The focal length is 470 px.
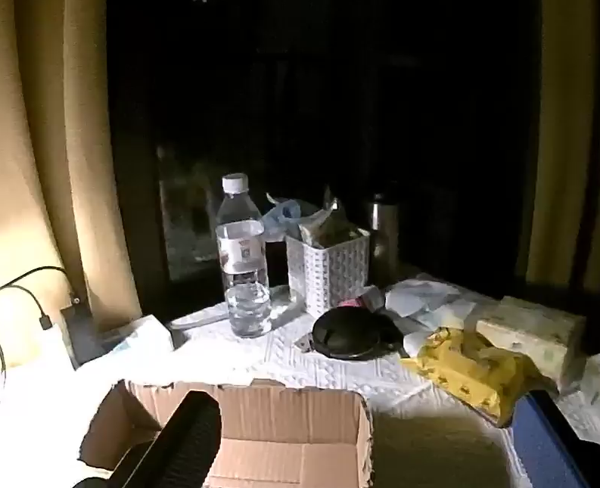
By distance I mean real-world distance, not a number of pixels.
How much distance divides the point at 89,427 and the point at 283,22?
601mm

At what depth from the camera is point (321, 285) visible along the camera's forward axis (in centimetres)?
66.0

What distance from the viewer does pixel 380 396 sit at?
0.52m

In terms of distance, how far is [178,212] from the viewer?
69.9cm

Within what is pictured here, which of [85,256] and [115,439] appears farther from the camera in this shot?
[85,256]

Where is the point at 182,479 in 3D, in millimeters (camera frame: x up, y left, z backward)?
(-52, 28, -93)

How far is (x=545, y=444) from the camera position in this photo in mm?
87

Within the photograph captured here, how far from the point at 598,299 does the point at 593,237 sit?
0.564ft

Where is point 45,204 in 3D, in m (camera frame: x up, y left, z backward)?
(0.049, 0.305, -0.496)

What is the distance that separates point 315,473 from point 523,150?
0.73 m

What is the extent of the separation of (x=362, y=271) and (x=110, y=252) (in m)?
0.36

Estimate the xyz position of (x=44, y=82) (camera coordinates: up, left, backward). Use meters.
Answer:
(0.179, 0.288, -0.440)

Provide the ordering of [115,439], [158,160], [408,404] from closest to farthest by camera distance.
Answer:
[115,439], [408,404], [158,160]

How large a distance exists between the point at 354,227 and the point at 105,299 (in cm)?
38.0

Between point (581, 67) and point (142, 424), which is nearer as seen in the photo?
point (142, 424)

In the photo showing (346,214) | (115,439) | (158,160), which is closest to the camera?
(115,439)

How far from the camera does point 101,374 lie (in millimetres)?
546

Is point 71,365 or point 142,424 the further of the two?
point 71,365

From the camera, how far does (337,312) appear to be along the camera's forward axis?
1.975 ft

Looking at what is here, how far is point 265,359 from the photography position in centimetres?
59.4

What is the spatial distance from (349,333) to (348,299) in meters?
0.12

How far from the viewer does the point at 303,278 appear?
0.69 m

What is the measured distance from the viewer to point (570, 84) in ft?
2.38
